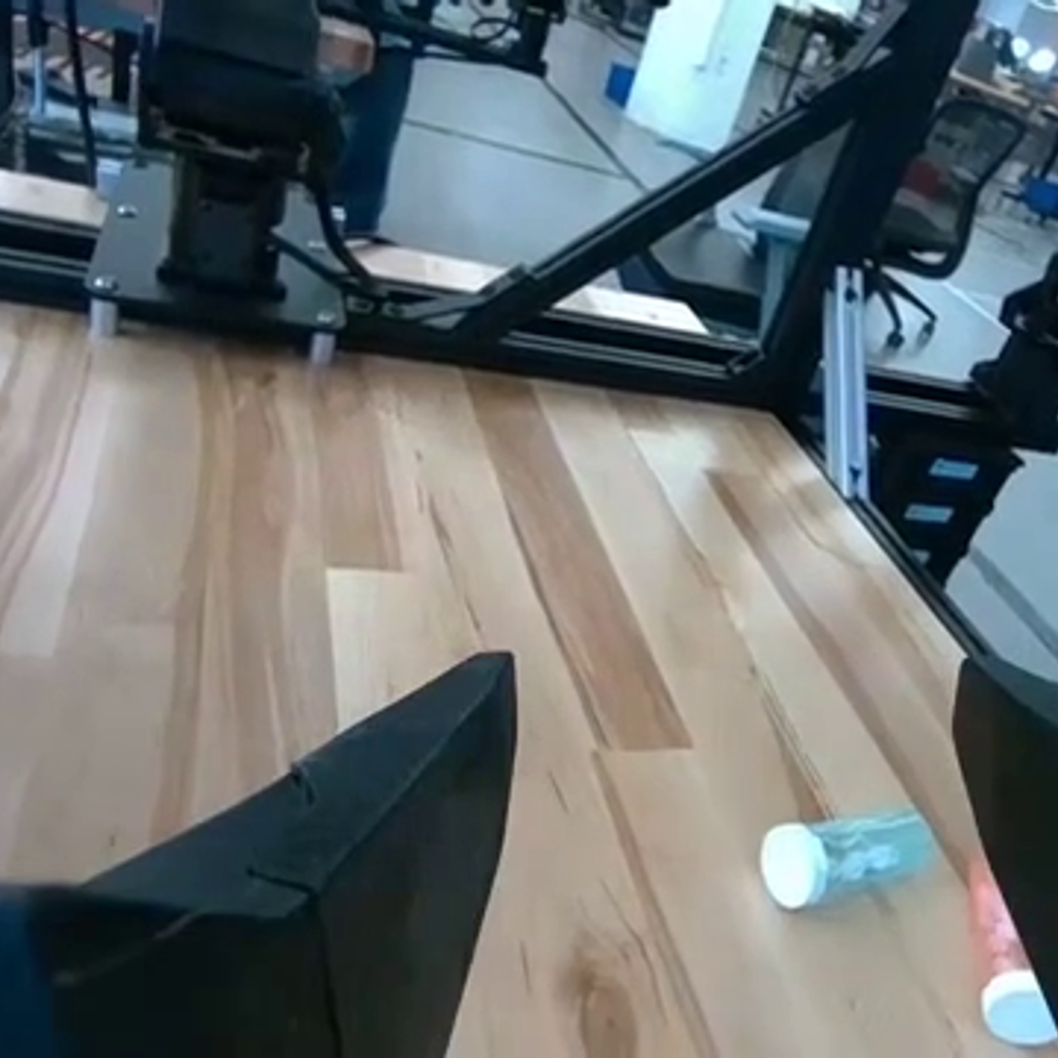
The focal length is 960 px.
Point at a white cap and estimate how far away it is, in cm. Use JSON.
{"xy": [794, 865], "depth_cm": 32.2}
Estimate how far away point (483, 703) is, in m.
0.090
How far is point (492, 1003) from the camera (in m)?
0.266
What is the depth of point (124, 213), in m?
0.548
